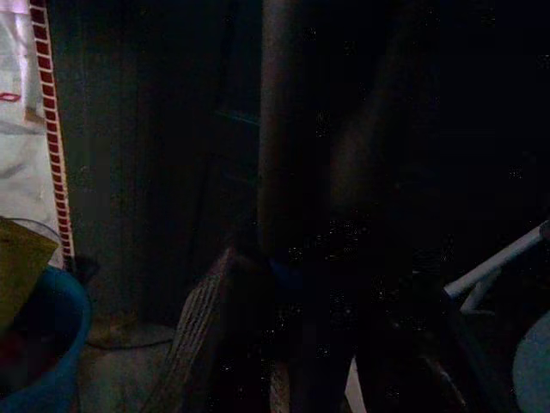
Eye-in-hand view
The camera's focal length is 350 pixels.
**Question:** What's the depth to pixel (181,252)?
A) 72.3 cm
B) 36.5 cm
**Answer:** A

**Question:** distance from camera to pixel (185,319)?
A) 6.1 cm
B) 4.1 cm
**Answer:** A

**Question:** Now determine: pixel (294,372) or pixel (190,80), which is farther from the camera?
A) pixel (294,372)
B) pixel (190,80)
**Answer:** B

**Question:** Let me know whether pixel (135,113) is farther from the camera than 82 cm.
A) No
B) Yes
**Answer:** A

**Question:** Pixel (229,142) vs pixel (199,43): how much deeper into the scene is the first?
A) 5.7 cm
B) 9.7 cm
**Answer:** B

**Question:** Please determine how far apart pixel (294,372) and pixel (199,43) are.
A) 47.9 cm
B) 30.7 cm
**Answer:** A

